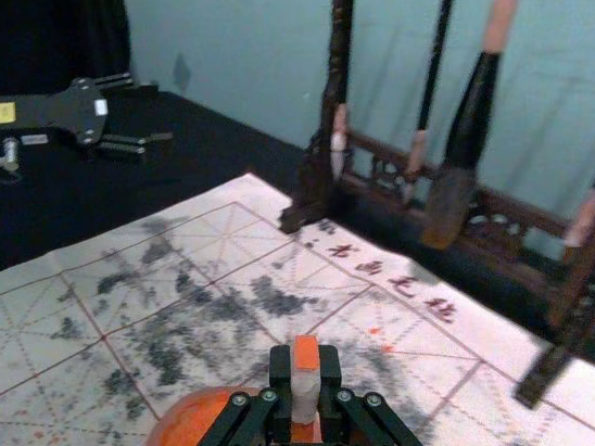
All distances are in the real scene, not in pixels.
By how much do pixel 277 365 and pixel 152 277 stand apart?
262 mm

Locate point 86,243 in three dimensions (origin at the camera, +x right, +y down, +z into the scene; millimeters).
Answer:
(-210, 21, 417)

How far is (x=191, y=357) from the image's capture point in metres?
0.307

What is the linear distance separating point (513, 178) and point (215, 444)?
0.387 meters

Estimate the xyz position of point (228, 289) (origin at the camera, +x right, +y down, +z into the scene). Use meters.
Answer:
(-0.060, 0.057, 0.367)

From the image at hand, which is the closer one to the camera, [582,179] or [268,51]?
[582,179]

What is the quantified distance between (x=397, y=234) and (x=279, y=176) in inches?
7.02

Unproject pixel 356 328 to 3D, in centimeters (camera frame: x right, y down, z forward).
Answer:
(4.5, 8.0, 32.7)

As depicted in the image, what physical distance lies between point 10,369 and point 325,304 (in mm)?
236

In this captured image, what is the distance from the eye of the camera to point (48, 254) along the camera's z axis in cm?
39.9

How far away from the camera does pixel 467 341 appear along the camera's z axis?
1.055ft

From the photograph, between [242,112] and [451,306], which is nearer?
[451,306]

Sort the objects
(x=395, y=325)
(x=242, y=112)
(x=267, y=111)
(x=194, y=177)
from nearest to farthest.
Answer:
(x=395, y=325)
(x=194, y=177)
(x=267, y=111)
(x=242, y=112)

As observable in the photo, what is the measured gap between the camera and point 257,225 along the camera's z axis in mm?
450

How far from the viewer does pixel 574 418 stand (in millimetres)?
271

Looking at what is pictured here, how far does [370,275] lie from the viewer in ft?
1.249

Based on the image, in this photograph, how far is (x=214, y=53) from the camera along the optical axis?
27.37 inches

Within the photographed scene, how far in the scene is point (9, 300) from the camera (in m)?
0.347

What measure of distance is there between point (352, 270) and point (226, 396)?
0.171 meters

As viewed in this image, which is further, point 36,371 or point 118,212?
point 118,212

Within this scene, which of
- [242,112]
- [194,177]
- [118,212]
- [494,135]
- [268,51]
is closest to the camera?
[494,135]

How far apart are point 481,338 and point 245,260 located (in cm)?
20.7

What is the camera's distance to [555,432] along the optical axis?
0.864 feet
